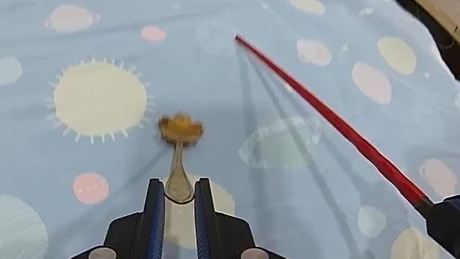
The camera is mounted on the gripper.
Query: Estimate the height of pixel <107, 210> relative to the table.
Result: It's 0 centimeters up.
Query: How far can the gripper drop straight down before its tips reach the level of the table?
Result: The tips are 6 centimeters up.
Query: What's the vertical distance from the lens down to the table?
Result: It's 18 centimeters up.
